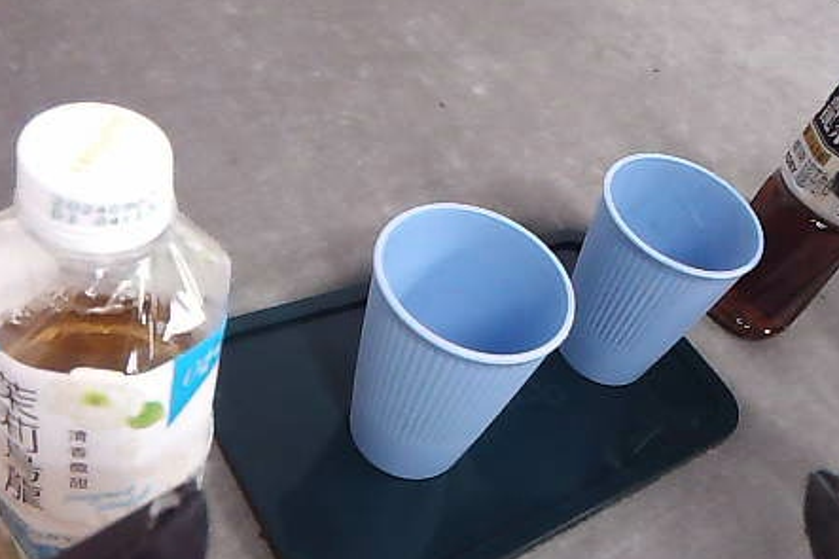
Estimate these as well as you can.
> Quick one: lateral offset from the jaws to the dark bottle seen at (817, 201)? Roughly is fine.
Right by 17 cm
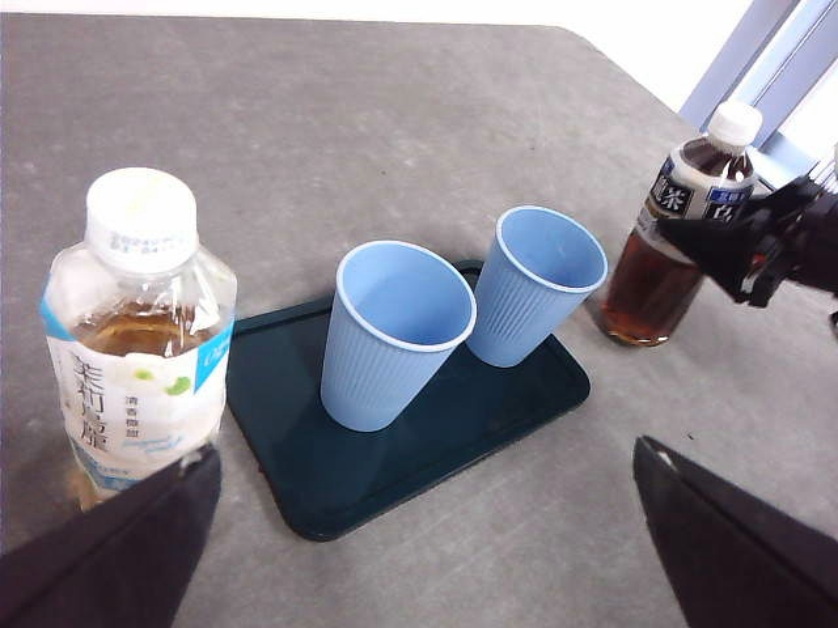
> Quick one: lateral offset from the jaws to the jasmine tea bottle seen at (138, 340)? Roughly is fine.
Left by 10 cm
